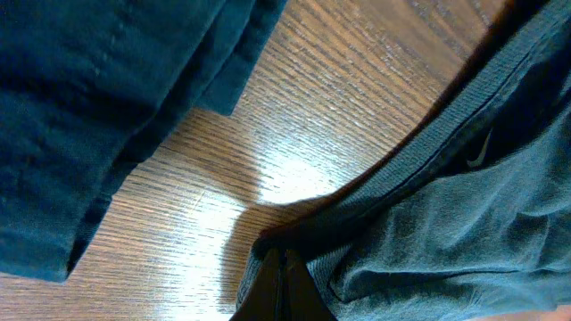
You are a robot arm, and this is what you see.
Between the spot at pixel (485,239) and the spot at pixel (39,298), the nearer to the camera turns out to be the spot at pixel (39,298).
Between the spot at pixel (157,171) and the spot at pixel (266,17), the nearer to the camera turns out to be the spot at pixel (266,17).
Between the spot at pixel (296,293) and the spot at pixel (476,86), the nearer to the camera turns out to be the spot at pixel (296,293).
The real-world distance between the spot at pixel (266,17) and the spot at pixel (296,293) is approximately 6.0 cm.
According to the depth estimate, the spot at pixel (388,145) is 11.0 cm from the camera.
